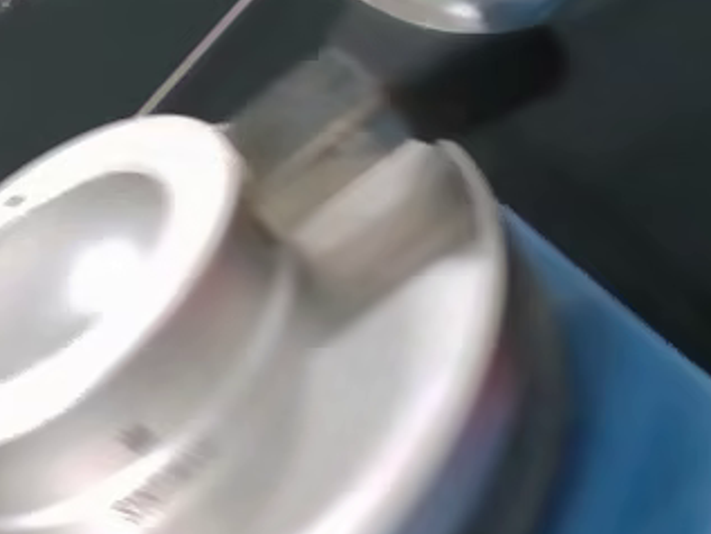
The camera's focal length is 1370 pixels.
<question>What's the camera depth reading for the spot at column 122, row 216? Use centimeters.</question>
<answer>24.0cm</answer>
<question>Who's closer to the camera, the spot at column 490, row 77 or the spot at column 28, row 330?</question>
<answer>The spot at column 28, row 330</answer>
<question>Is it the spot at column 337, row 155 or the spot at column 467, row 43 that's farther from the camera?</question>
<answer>The spot at column 467, row 43</answer>
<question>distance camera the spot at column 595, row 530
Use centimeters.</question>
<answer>21.8cm</answer>
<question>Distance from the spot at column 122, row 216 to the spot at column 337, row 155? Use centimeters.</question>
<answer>4.0cm</answer>
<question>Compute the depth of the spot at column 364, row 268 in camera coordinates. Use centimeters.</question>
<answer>23.7cm</answer>
